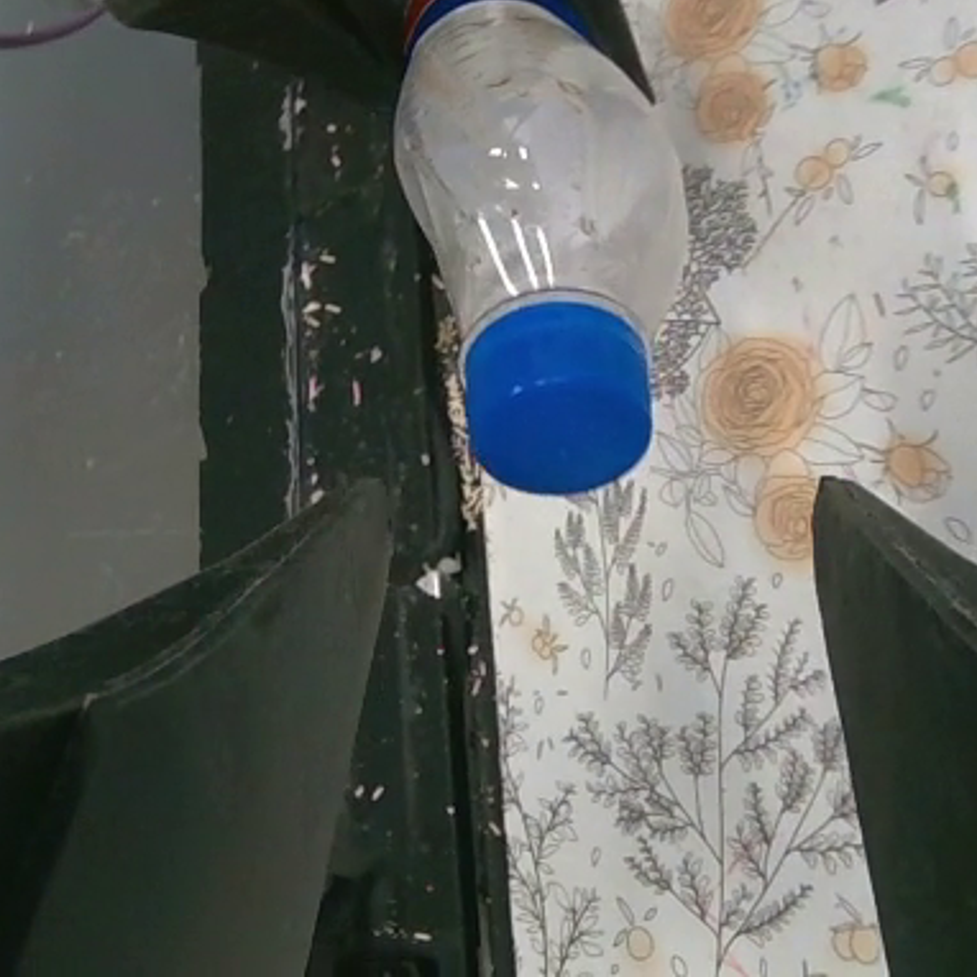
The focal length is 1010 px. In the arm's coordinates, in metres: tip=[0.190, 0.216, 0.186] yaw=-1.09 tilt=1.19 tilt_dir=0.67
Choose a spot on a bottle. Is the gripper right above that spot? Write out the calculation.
Bottle: pixel (538, 159)
Going straight down, the gripper lands at: (859, 582)
Error right in the picture ≈ -0.014 m
Error up in the picture ≈ 0.062 m
Picture right, in the arm's axes = (cos(yaw), sin(yaw)) = (cos(-1.09), sin(-1.09)) = (0.462, -0.887)
Picture up, in the arm's axes = (-sin(yaw), cos(yaw)) = (0.887, 0.462)
Move = error right · picture right + error up · picture up = -0.014 · (0.462, -0.887) + 0.062 · (0.887, 0.462) = (0.049, 0.041) m
New position = tip + move = (0.190, 0.216) + (0.049, 0.041) = (0.239, 0.257) m
Distance to move = √(0.049² + 0.041²) = 0.064 m
Lined up (within 0.02 m)? 0.064 ≥ 0.02, so no
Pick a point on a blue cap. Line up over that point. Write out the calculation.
Blue cap: pixel (561, 407)
Going straight down, the gripper lands at: (859, 582)
Error right in the picture ≈ -0.006 m
Error up in the picture ≈ 0.014 m
Picture right, in the arm's axes = (cos(yaw), sin(yaw)) = (cos(-1.09), sin(-1.09)) = (0.462, -0.887)
Picture up, in the arm's axes = (-sin(yaw), cos(yaw)) = (0.887, 0.462)
Move = error right · picture right + error up · picture up = -0.006 · (0.462, -0.887) + 0.014 · (0.887, 0.462) = (0.010, 0.012) m
New position = tip + move = (0.190, 0.216) + (0.010, 0.012) = (0.200, 0.228) m
Distance to move = √(0.010² + 0.012²) = 0.016 m
Lined up to begin with (within 0.02 m)? 0.016 < 0.02, so yes
